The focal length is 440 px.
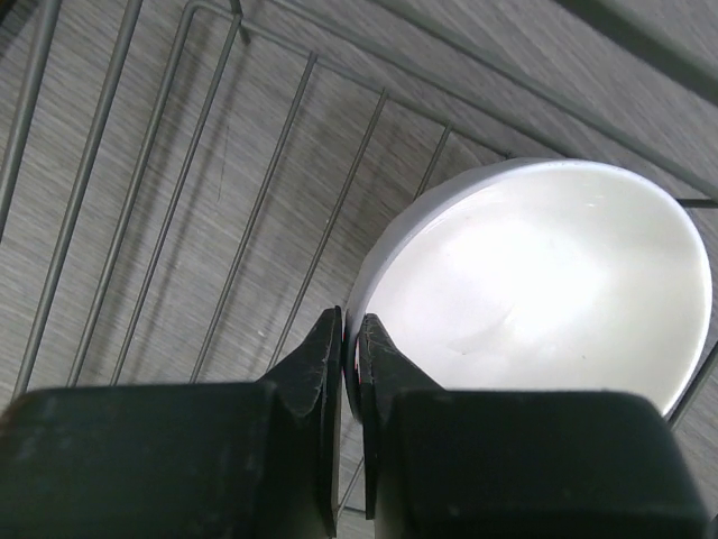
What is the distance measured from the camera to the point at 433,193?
126 mm

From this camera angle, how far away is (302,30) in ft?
0.596

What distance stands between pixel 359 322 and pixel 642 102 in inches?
7.55

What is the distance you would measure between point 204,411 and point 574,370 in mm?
164

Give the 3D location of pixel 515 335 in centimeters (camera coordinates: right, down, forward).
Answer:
(6.3, 2.7, 17.9)

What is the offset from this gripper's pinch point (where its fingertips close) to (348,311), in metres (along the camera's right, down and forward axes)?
(-0.001, -0.005, -0.019)

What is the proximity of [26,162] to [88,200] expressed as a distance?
0.087 feet

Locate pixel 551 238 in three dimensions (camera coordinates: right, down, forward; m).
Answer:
(0.069, -0.011, 0.158)

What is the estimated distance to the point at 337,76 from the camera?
18.9 centimetres

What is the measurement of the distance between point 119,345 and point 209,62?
0.438 ft

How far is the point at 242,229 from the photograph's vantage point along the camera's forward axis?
200 millimetres

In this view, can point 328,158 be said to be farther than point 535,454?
Yes

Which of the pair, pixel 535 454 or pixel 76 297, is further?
pixel 76 297

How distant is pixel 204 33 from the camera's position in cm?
17.6

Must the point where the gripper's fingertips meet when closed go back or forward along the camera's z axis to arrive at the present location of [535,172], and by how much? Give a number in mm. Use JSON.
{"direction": "back", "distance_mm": 37}

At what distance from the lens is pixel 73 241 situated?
19.0 cm

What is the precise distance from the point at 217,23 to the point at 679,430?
0.199 meters

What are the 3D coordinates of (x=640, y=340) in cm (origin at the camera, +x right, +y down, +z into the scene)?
(9.7, 2.5, 15.2)

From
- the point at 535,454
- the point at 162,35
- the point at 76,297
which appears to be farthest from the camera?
the point at 76,297

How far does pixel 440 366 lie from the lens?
179 millimetres

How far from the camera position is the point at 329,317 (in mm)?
135

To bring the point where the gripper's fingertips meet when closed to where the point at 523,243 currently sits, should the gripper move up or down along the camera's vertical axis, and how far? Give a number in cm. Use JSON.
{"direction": "up", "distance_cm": 2.8}

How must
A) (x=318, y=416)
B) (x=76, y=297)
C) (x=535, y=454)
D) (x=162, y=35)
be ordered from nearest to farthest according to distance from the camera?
(x=535, y=454), (x=318, y=416), (x=162, y=35), (x=76, y=297)

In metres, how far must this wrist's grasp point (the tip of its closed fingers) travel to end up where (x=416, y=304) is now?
0.034

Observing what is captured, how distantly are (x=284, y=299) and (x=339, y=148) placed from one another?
0.246ft

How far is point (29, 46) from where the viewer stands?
0.168 metres
